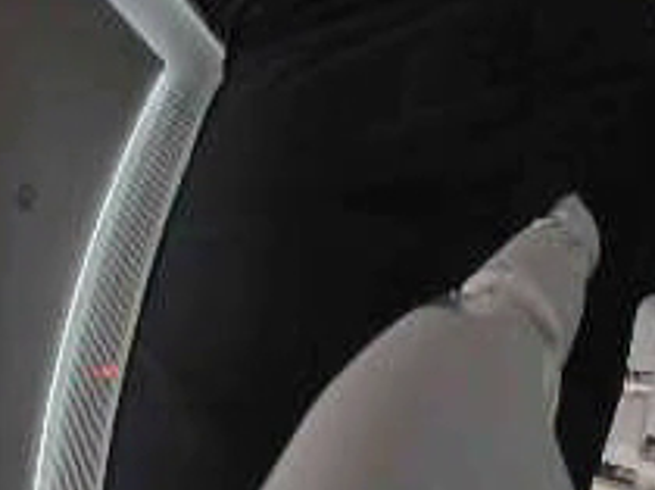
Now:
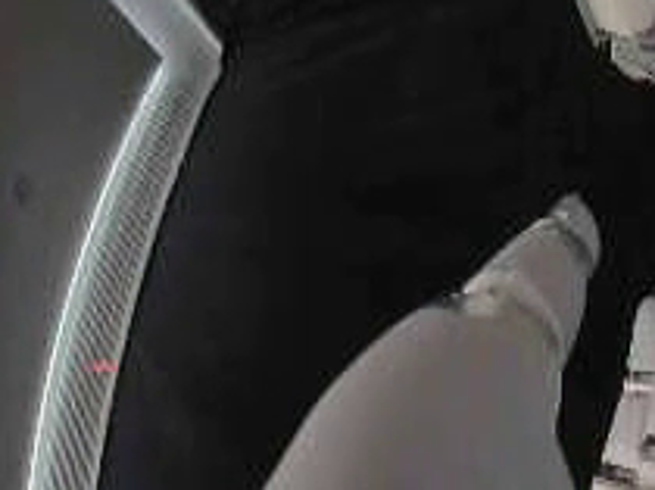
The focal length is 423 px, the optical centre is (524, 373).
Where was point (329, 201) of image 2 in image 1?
[330, 203]
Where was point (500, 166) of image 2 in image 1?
[502, 167]
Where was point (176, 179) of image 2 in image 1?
[178, 183]
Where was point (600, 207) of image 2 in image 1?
[599, 207]
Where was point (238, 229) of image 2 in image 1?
[240, 232]
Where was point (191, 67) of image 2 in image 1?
[193, 70]
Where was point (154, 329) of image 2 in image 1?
[157, 332]
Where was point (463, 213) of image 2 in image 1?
[464, 214]
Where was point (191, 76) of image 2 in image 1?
[194, 80]
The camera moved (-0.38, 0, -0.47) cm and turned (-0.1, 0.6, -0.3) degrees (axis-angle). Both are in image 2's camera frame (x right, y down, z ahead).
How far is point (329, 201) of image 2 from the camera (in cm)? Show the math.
Same point in image 1: (330, 203)
Lens distortion: too large to triangulate
Depth by eye ≈ 90.3 cm
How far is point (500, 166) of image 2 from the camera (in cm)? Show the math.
Same point in image 1: (502, 167)
Lens distortion: too large to triangulate
Depth by eye ≈ 80.4 cm
